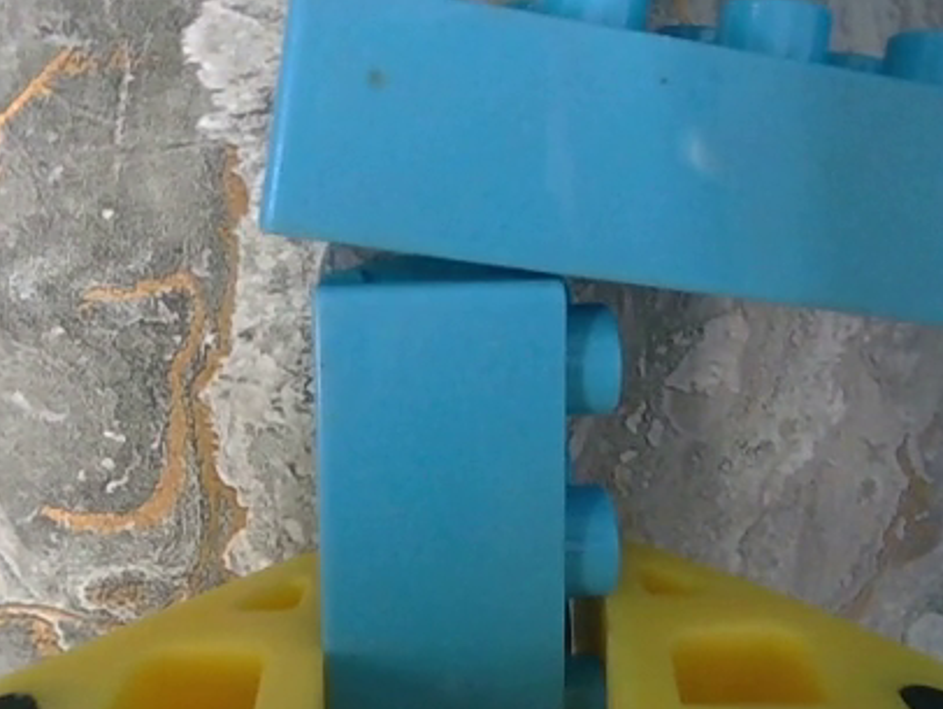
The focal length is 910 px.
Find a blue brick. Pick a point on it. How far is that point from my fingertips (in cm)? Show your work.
Where the fingertips would meet: at (464, 591), depth ≈ 9.3 cm
Blue brick: at (458, 538), depth ≈ 6.8 cm
Ahead = object depth - fingertip depth = 6.8 - 9.3 = -2.5 cm
Right of the fingertips ≈ -0.1 cm
Down from the fingertips ≈ -1.4 cm
Distance = √(ahead² + right² + down²) = √((-2.5)² + (-0.1)² + (-1.4)²) = 2.9 cm
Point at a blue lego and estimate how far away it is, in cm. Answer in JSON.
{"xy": [737, 159], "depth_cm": 6.9}
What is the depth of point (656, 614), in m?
0.074
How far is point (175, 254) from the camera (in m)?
0.096
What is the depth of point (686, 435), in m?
0.105
